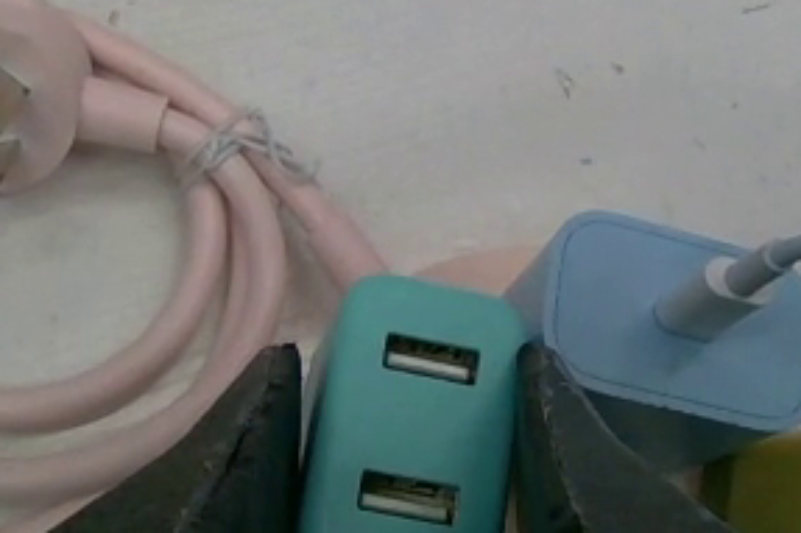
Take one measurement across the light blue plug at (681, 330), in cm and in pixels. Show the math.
Physical span ~ 4.1 cm
Opposite edges: (572, 221), (779, 428)
Span in pixels = sqrt((779 - 572)**2 + (428 - 221)**2) = 293 px
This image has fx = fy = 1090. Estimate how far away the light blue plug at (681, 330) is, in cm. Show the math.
Distance = focal length * physical span / span in pixels = 1090 * 4.1 / 293 = 15.3 cm
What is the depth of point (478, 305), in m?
0.144
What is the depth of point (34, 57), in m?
0.189
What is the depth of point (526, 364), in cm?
14.2
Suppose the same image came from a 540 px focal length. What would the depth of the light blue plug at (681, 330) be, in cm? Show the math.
Distance = focal length * physical span / span in pixels = 540 * 4.1 / 293 = 7.6 cm
